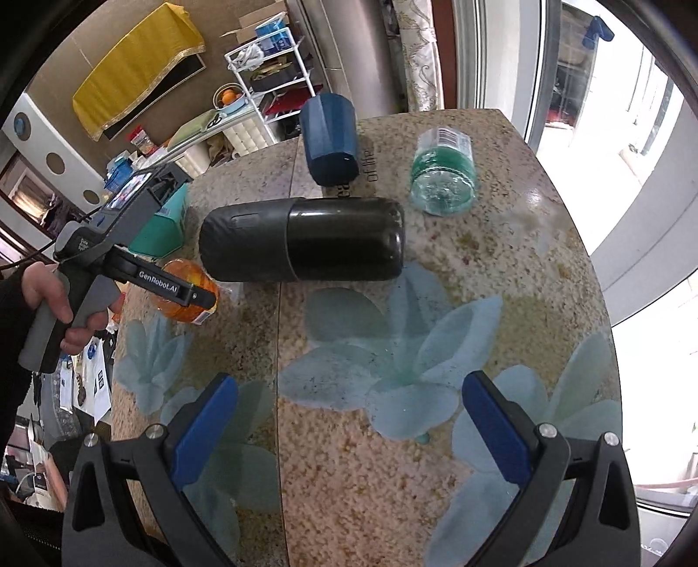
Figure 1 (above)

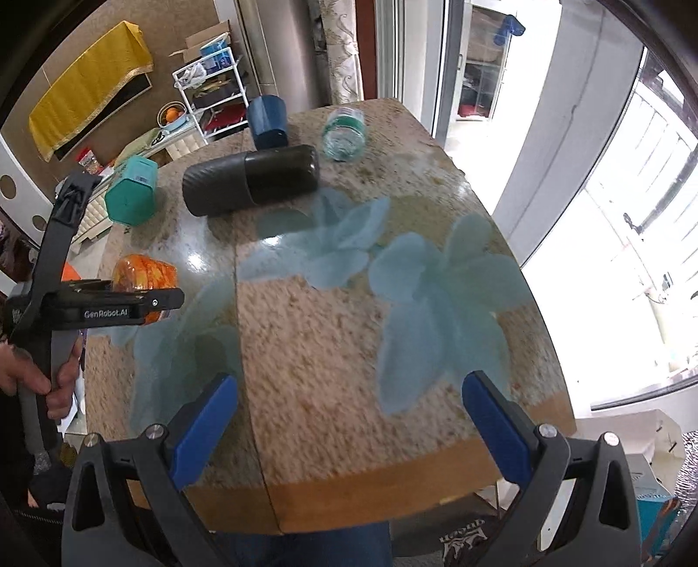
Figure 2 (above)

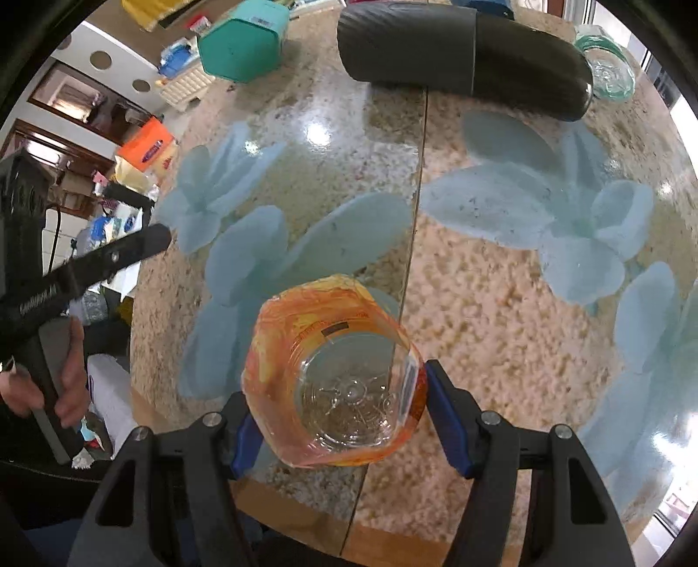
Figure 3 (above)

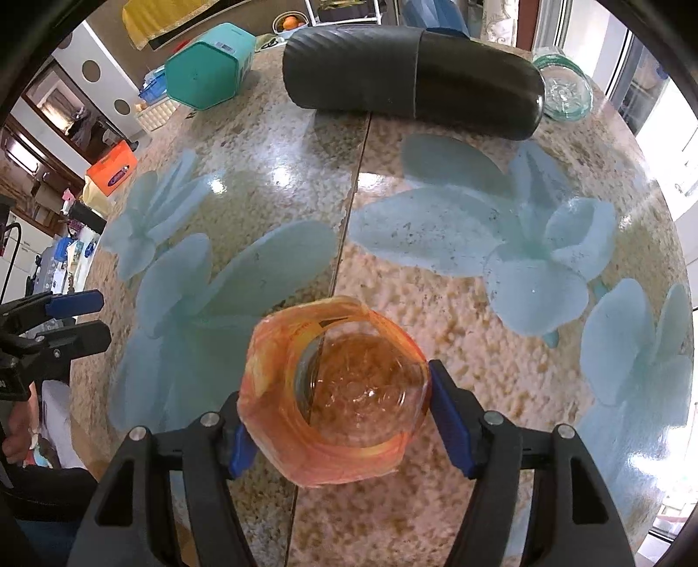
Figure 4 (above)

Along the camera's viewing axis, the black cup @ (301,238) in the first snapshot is 0.19 meters out.
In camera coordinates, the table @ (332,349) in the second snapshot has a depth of 0.25 meters.
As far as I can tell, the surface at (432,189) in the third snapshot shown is 0.16 meters from the camera.
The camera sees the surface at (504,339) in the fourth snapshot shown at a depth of 0.12 meters.
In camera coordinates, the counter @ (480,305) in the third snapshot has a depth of 0.14 meters.
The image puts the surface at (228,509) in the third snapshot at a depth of 0.04 meters.
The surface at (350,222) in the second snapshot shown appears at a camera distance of 0.31 meters.
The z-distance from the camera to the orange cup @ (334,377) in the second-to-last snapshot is 0.13 meters.
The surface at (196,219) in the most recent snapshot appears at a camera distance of 0.18 meters.
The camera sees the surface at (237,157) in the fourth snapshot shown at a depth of 0.19 meters.
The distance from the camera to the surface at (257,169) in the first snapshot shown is 0.35 meters.
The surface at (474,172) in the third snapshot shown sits 0.15 meters from the camera.
